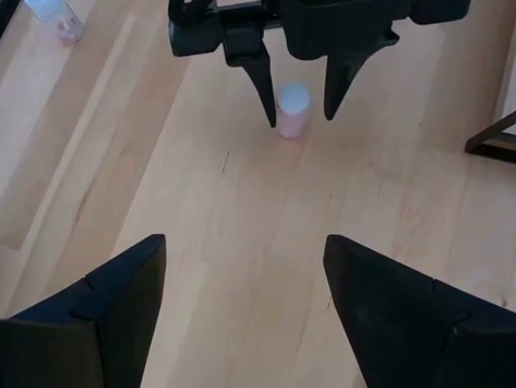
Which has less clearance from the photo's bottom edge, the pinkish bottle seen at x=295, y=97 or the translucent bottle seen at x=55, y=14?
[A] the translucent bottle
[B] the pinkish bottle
[B]
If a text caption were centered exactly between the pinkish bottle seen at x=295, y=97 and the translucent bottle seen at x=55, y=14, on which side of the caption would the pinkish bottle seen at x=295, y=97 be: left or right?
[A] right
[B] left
[A]
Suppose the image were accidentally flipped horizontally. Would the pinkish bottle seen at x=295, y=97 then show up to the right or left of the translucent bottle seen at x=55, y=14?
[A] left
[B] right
[A]
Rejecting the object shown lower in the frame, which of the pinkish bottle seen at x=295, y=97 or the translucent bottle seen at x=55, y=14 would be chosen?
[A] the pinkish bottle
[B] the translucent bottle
[B]
